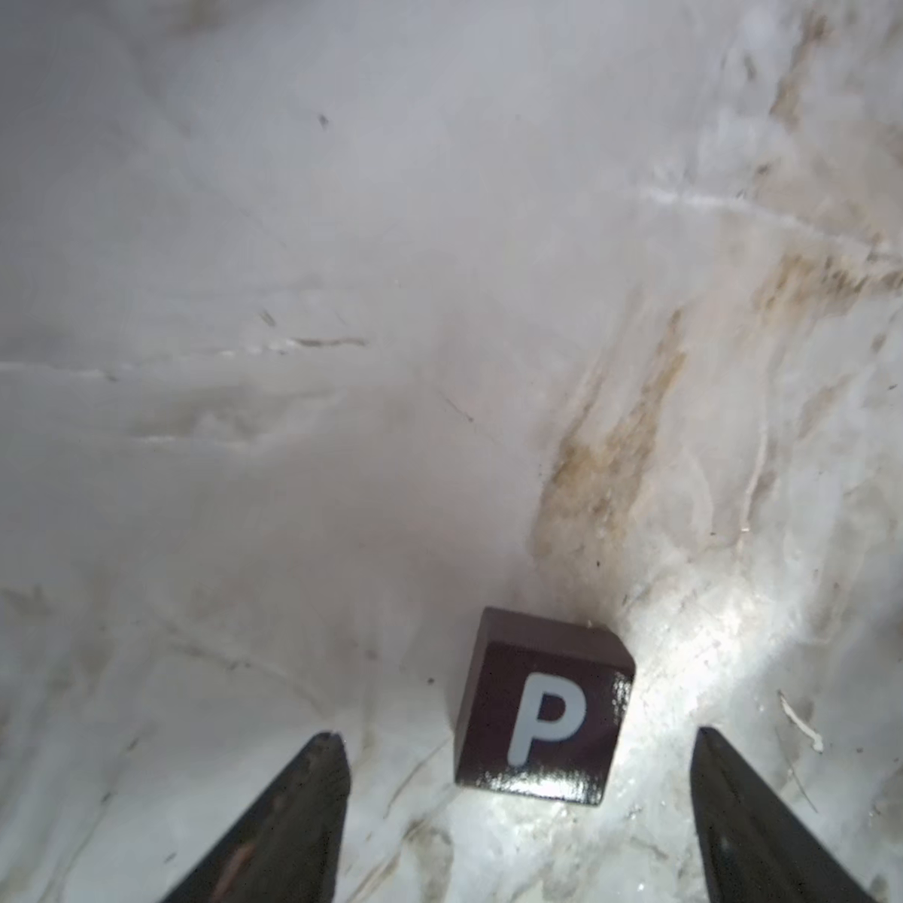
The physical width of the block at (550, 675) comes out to 0.031 m.
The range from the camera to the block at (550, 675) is 0.097 m.
